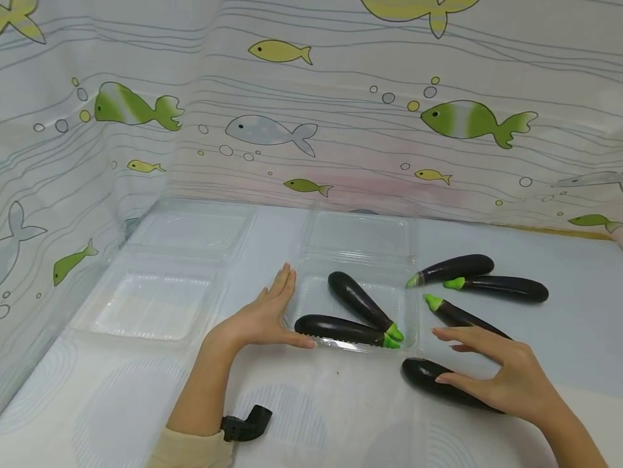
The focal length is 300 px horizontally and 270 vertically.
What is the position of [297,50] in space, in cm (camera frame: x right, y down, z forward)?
(-2.0, -29.2, 43.9)

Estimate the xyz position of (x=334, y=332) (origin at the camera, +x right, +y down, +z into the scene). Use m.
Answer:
(0.034, 0.166, 0.460)

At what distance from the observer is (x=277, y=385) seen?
0.44m

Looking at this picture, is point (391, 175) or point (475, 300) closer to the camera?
point (475, 300)

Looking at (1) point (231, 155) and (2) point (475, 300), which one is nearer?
(2) point (475, 300)

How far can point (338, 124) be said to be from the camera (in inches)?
20.84

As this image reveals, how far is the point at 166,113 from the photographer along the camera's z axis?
47.5cm

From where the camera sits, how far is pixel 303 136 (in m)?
0.55

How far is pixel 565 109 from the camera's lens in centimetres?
44.2

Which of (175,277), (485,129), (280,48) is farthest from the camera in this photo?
(175,277)

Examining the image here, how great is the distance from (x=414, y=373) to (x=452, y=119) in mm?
442

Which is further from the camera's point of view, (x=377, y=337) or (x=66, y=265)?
(x=66, y=265)

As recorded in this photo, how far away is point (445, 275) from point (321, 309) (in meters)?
0.23

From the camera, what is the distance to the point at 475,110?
18.57 inches

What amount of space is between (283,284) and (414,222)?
0.33 metres

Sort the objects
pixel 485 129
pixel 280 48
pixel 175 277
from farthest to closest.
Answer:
pixel 175 277 → pixel 485 129 → pixel 280 48

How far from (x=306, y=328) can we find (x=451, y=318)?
0.24m

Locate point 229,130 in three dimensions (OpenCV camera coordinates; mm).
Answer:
(-150, -209, 559)

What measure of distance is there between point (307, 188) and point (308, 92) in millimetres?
217

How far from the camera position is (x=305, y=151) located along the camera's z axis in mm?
578

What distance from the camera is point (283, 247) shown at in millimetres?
604

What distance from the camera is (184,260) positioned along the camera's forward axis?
0.59 meters

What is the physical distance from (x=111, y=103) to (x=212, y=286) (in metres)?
0.37
